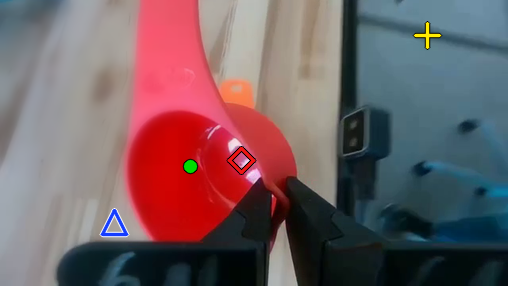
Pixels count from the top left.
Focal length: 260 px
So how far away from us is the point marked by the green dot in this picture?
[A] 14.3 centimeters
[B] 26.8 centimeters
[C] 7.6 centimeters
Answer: A
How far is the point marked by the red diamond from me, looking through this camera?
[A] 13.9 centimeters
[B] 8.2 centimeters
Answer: A
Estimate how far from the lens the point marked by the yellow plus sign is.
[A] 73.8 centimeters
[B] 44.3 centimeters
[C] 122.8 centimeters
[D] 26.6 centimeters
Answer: C
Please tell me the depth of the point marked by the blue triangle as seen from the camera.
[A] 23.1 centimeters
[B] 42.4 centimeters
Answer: A
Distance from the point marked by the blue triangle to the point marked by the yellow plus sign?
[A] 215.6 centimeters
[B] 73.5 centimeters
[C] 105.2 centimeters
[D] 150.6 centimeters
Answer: D
